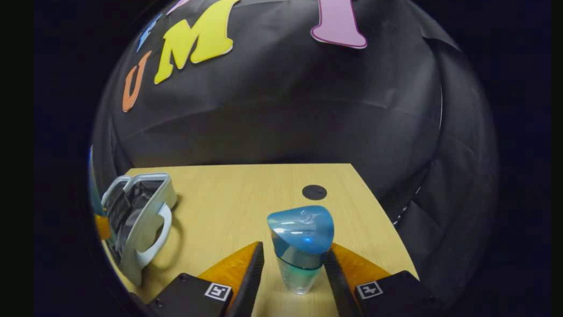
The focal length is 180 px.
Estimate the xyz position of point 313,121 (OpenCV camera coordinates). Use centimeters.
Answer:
(8.6, -11.5, 44.6)

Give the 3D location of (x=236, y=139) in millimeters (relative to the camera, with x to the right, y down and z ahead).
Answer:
(-134, -64, 486)

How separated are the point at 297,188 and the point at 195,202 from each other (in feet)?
0.80

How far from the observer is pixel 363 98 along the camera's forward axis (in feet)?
1.33

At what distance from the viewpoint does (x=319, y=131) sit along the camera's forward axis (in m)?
0.46

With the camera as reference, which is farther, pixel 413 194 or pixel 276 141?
pixel 413 194

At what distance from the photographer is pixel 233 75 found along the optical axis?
15.48 inches

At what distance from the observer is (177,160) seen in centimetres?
53.5

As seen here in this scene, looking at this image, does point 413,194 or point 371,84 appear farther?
point 413,194

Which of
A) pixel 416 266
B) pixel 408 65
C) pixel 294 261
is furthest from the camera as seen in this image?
pixel 416 266

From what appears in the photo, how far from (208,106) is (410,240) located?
1.04 metres

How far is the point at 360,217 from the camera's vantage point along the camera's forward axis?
11.10 inches

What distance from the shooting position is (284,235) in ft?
0.29

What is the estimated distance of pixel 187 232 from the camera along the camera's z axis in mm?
256

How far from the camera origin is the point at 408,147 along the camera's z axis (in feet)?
1.50

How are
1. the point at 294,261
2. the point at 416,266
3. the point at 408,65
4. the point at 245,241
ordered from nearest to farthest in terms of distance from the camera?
the point at 294,261 < the point at 245,241 < the point at 408,65 < the point at 416,266

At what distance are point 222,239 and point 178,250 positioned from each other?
9.2 centimetres

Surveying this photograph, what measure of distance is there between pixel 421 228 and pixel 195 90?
1061 mm

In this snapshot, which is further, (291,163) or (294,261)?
(291,163)

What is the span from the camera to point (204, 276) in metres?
0.07

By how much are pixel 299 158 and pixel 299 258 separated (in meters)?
0.42

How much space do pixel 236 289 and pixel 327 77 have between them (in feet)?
1.56

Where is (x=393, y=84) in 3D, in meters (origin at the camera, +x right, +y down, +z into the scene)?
(0.322, -0.262, 0.376)
